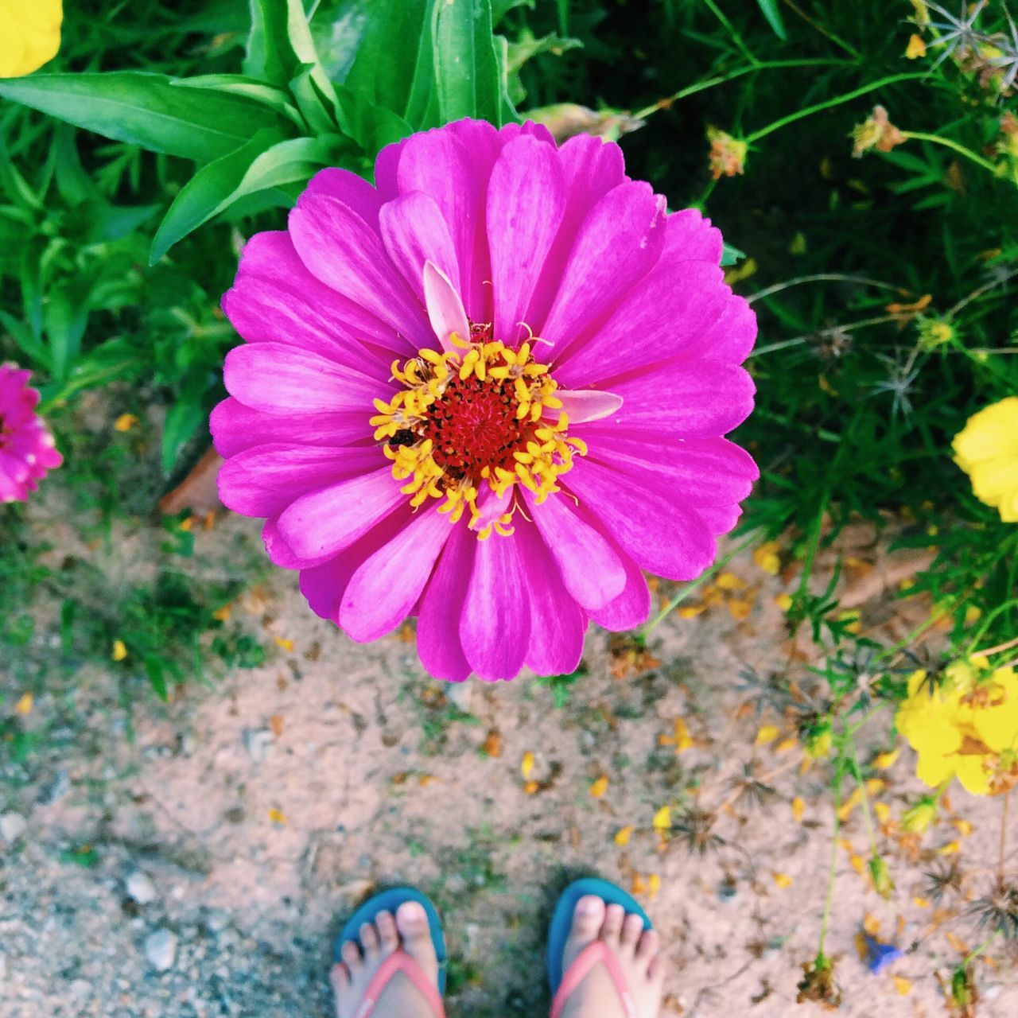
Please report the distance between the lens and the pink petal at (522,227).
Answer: 24.2 centimeters.
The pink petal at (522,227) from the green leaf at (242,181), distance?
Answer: 4.8 centimeters.
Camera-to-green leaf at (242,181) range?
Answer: 24.4 centimeters.
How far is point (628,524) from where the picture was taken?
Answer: 25.7 centimeters.
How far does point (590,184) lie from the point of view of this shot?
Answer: 24.4 centimeters.
